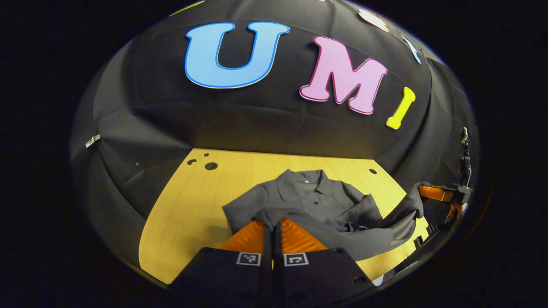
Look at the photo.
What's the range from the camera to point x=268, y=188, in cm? Approx. 45.9cm.
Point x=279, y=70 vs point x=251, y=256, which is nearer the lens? Point x=251, y=256.
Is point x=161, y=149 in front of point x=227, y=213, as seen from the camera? No.
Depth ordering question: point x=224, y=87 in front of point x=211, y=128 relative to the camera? Yes.
